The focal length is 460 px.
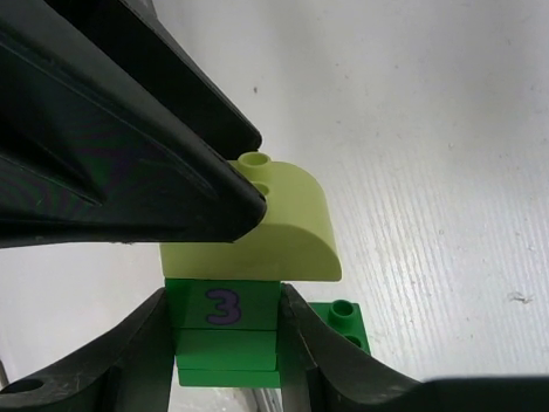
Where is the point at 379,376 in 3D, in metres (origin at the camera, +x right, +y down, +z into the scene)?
(0.017, 0.028, 0.075)

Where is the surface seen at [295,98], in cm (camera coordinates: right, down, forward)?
(1.3, -6.6, 29.1)

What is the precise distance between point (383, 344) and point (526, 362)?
0.258ft

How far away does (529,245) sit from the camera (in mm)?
237

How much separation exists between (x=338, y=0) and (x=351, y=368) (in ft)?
0.766

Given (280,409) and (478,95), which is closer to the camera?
(478,95)

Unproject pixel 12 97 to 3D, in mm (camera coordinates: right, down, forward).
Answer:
(-47, -20, 81)

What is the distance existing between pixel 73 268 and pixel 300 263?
417 millimetres

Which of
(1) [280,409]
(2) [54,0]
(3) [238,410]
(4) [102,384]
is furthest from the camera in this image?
(3) [238,410]

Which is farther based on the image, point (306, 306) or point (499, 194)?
point (499, 194)

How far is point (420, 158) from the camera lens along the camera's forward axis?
0.258 m

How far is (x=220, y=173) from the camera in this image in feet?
0.317

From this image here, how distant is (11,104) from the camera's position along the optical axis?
0.082 metres

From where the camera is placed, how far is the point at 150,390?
0.098 meters

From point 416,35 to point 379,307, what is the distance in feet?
0.511

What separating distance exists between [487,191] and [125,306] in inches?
13.06

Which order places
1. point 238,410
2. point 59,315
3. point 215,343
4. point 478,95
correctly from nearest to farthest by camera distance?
point 215,343 < point 478,95 < point 238,410 < point 59,315

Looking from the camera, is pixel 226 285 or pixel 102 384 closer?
pixel 102 384

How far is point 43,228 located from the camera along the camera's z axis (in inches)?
3.82

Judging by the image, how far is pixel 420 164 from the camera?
25.8cm

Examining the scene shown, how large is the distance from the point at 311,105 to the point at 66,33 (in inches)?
8.57

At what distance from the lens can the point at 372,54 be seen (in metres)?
0.260

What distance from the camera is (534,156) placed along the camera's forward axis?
0.748ft
